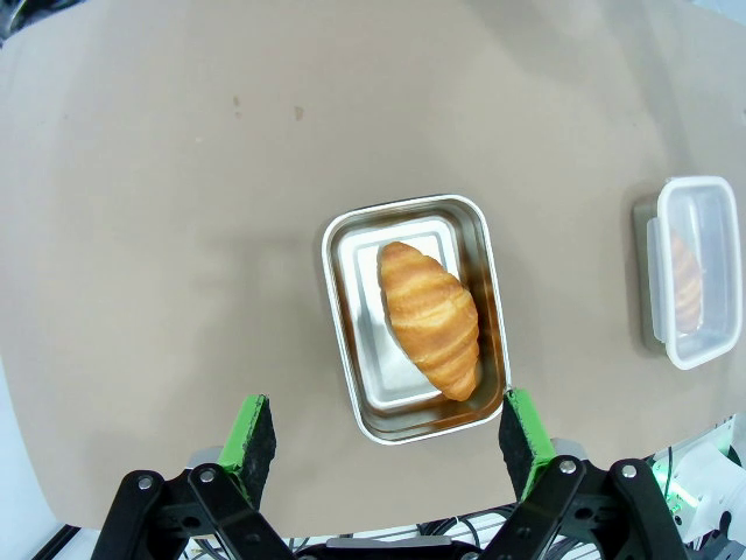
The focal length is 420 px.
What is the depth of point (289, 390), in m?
0.366
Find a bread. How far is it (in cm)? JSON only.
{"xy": [431, 308], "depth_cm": 32.1}
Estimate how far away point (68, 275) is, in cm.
33.9
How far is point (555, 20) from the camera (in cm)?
36.0
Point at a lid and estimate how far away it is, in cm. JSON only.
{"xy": [692, 236], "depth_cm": 38.7}
